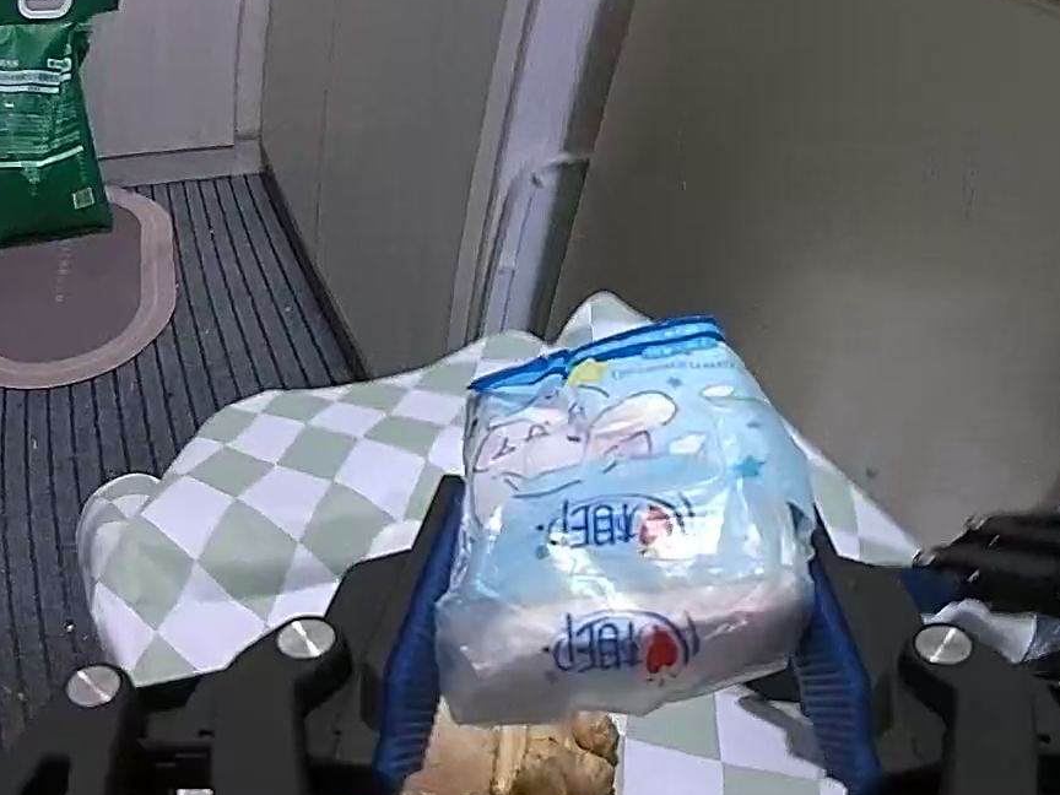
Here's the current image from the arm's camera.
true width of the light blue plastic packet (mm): 50
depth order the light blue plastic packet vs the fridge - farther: fridge
